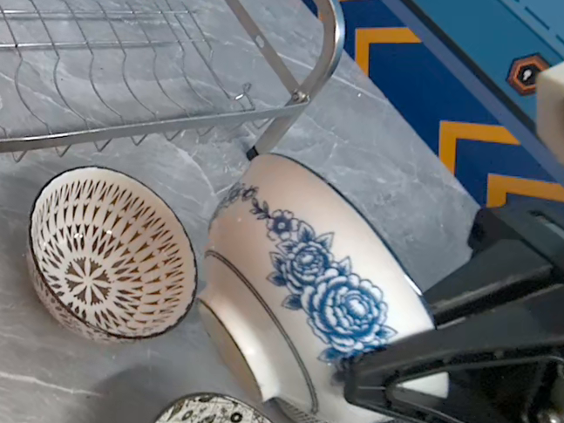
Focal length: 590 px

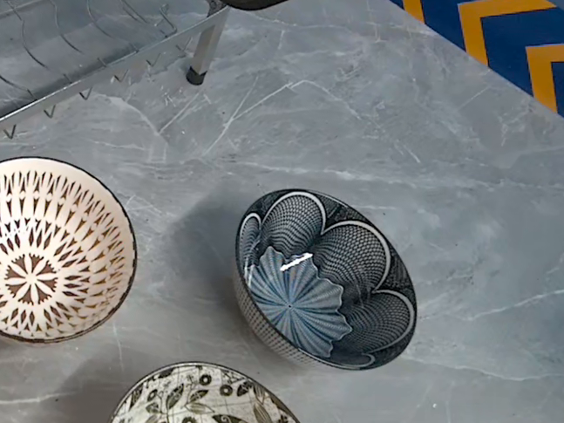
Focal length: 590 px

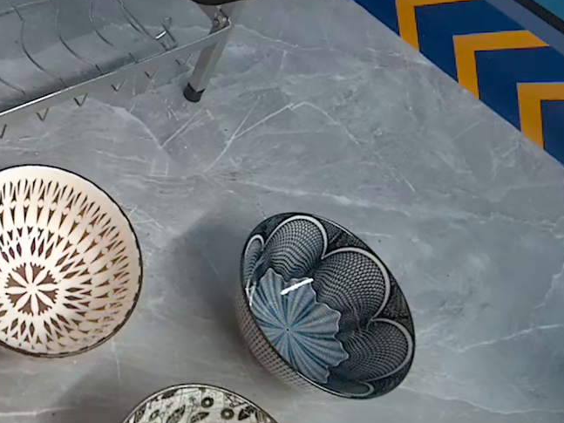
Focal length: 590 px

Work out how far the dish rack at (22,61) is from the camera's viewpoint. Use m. Roughly 0.446 metres.
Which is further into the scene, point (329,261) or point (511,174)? Point (511,174).
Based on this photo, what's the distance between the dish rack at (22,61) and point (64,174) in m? Roughly 0.162 metres.
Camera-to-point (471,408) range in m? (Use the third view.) Roughly 0.479 metres.
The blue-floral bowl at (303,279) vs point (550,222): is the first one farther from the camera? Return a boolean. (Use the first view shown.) False
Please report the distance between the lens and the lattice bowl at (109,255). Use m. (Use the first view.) Roughly 0.398 metres.
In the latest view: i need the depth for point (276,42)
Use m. Roughly 0.625 metres.
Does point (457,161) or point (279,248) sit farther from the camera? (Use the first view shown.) Point (457,161).
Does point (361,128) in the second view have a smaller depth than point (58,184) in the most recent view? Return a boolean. False
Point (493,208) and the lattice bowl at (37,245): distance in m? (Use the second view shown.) Roughly 0.391 metres.
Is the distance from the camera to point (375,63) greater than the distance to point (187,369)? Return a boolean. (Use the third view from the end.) True
